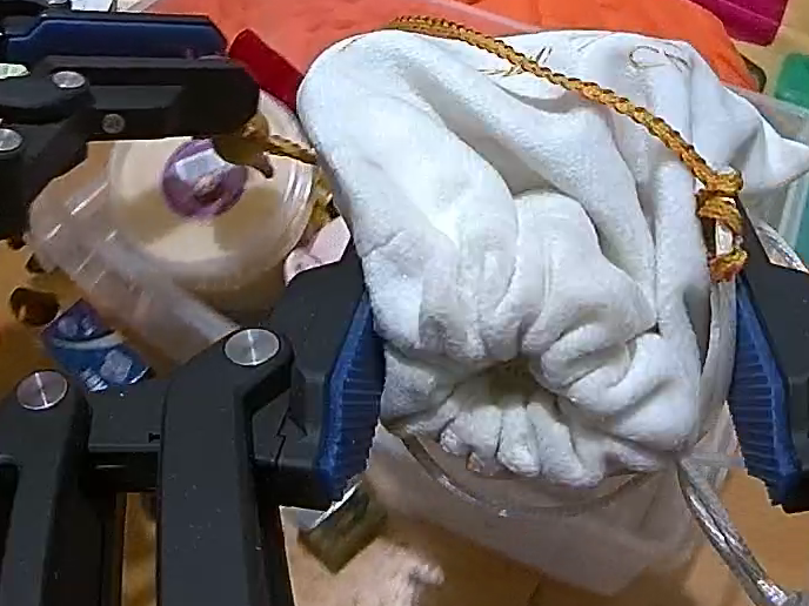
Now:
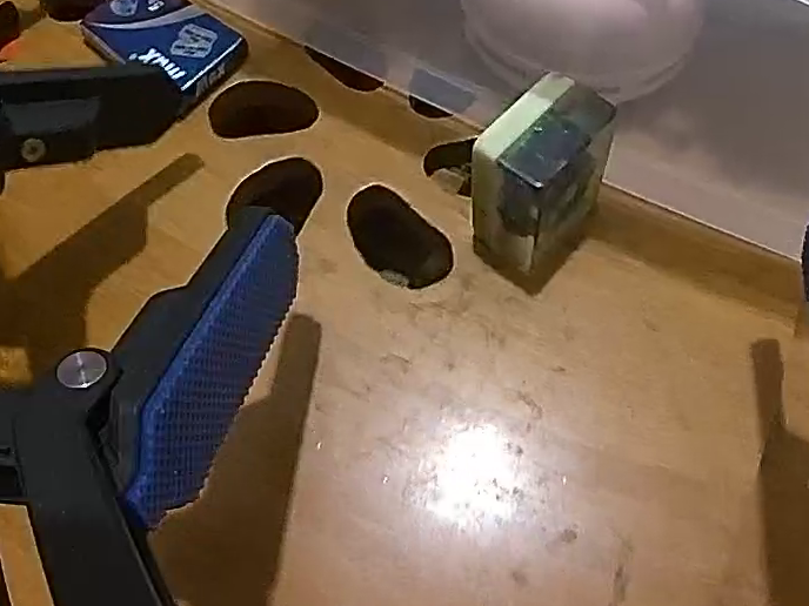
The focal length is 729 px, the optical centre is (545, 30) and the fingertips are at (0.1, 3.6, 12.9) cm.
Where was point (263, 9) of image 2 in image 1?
[165, 336]
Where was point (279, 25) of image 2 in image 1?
[174, 354]
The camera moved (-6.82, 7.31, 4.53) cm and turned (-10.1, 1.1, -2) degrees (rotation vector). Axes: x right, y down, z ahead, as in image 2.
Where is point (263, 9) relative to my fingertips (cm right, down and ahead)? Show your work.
Match in image 1: (165, 336)
Lens distortion: too large to triangulate
Depth ≈ 17.8 cm
Right of the camera ≈ -7.3 cm
Down from the camera ≈ -0.5 cm
From the fingertips = (right, down, depth) - fingertips = (-7.3, -0.5, 17.8) - (0.1, 3.6, 12.9) = (-7.4, -4.1, 4.9) cm
Between the fingers? no
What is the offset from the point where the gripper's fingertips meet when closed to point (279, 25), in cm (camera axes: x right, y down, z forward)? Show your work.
Match in image 1: (174, 354)
Lens distortion: too large to triangulate
Depth ≈ 18.0 cm
Right of the camera ≈ -6.9 cm
Down from the camera ≈ -0.1 cm
From the fingertips = (right, down, depth) - fingertips = (-6.9, -0.1, 18.0) - (0.1, 3.6, 12.9) = (-7.0, -3.7, 5.1) cm
Between the fingers? no
